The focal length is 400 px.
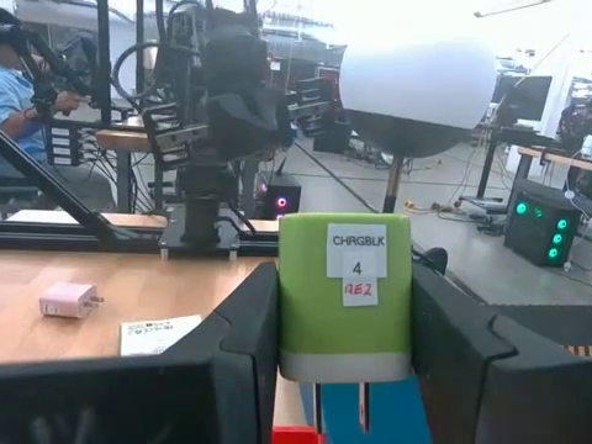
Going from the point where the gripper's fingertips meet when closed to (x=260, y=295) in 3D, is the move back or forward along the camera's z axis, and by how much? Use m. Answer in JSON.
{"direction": "back", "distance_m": 0.028}

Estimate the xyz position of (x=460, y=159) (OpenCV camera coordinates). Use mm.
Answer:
(2138, -809, 5066)

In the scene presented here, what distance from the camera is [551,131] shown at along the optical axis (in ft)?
12.07

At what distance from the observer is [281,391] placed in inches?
15.21

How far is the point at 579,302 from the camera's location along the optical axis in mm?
2647

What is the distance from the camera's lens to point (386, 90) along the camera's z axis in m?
0.48

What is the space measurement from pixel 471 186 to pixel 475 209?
0.67 meters

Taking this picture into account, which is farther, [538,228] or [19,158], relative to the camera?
[538,228]

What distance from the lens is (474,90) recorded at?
464 millimetres

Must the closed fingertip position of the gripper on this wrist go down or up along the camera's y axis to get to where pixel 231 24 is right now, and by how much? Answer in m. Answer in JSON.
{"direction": "up", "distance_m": 0.230}

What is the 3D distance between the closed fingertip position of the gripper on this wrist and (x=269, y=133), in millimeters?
257

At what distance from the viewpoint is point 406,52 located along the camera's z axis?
467mm

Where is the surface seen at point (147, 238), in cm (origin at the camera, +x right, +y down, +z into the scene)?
(-23.7, 2.6, 65.1)

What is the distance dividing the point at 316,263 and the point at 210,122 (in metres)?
0.31

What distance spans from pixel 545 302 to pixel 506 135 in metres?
1.92

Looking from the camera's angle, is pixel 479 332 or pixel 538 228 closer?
pixel 479 332

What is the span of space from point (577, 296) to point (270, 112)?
3.18 meters

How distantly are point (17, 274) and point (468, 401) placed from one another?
633mm

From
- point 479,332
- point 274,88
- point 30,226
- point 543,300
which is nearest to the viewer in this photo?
point 479,332

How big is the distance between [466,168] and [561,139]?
1404 millimetres

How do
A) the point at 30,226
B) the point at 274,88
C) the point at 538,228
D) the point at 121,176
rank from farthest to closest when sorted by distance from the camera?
the point at 538,228 > the point at 121,176 > the point at 30,226 > the point at 274,88

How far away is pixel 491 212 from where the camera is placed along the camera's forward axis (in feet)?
13.66

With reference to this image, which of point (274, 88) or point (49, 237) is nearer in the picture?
point (274, 88)

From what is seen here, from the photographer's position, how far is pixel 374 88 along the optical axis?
0.49m

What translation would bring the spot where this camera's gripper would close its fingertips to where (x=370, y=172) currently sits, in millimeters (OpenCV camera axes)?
(869, -609, 4567)

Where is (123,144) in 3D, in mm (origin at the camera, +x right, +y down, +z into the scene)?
(-756, -340, 1787)

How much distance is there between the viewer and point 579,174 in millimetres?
3581
